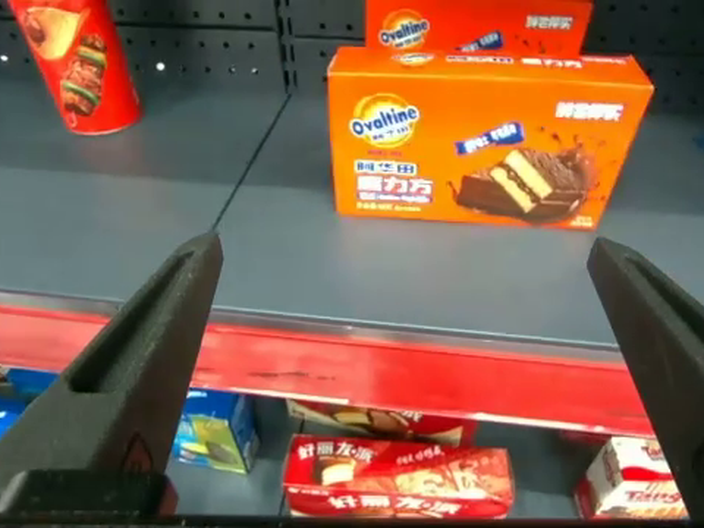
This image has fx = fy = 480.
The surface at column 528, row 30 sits 38.5 centimetres from the camera.
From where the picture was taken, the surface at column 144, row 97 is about 48.1 centimetres away.
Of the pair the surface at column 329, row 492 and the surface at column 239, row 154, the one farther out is the surface at column 329, row 492.
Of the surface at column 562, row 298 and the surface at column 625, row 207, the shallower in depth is the surface at column 562, row 298.
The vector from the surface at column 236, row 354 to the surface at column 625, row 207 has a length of 29.4 centimetres.
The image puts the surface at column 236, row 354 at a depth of 28.2 centimetres.
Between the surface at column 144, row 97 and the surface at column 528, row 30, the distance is 36.1 centimetres.
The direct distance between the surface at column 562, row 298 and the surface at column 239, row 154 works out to 27.3 centimetres.
